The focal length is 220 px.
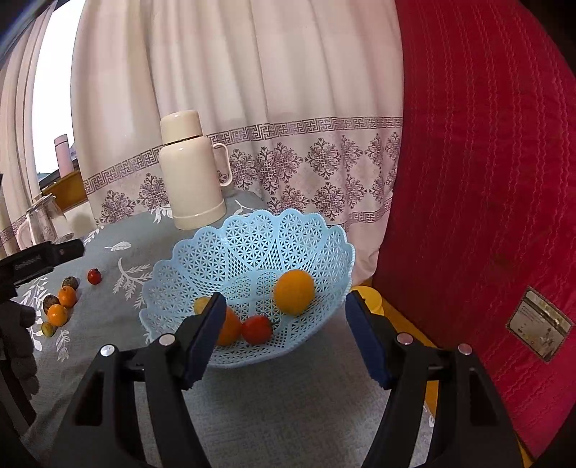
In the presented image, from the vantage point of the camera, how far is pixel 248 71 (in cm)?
51.3

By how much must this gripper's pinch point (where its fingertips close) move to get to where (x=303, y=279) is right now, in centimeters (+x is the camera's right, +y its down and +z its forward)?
(1.5, 0.1, 7.2)

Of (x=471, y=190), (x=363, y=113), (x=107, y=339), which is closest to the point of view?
(x=107, y=339)

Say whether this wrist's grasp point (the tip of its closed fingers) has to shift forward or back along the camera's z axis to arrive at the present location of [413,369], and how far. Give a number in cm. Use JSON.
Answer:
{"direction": "back", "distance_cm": 7.4}

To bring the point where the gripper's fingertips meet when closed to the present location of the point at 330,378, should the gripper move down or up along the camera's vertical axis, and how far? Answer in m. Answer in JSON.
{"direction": "down", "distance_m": 0.071}

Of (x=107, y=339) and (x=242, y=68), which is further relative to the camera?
(x=242, y=68)

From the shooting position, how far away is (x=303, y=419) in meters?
0.11

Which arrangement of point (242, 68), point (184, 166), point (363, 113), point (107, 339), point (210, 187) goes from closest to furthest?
1. point (107, 339)
2. point (184, 166)
3. point (210, 187)
4. point (242, 68)
5. point (363, 113)

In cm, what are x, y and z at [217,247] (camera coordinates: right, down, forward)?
(-9.1, 1.3, 28.8)

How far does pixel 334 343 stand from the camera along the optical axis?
172mm

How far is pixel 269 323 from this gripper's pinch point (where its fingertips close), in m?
0.06

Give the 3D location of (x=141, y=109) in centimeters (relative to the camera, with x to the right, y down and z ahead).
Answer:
(-43.4, -38.3, 47.8)

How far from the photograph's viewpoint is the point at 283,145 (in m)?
0.73

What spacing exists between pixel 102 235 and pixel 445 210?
1.17m

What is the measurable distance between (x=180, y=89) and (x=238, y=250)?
58.6cm

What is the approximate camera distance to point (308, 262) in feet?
0.83

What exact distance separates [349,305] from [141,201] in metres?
0.72

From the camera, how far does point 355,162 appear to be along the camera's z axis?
2.654 ft

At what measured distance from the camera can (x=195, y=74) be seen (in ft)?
1.63

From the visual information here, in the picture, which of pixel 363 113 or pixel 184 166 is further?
pixel 363 113

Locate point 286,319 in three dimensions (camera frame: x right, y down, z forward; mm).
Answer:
(0, 77, 200)

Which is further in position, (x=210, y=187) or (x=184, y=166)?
(x=210, y=187)

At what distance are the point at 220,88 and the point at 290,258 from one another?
1.987 ft

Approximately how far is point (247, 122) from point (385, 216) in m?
0.73

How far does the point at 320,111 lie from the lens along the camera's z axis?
658 mm

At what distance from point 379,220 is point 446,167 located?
39.6 centimetres

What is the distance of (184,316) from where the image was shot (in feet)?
0.67
